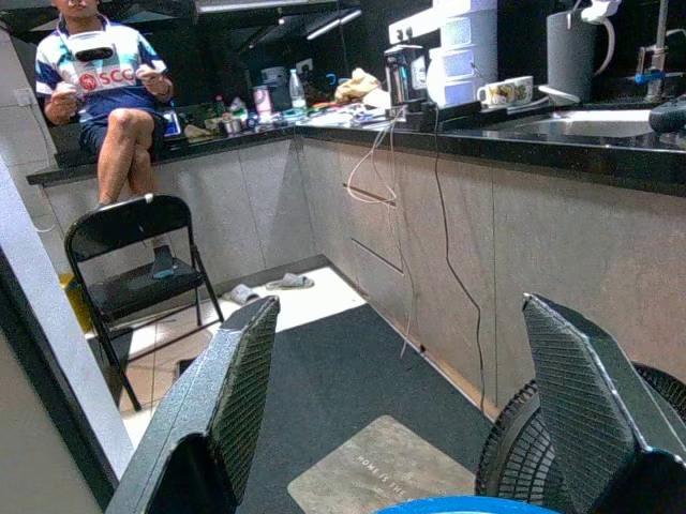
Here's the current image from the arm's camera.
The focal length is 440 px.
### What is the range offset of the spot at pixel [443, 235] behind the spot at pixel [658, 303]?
0.473 metres

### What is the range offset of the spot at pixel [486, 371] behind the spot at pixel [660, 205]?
0.503 metres

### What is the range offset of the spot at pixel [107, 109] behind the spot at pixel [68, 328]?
0.618 metres

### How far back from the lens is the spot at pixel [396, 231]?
1.306 metres

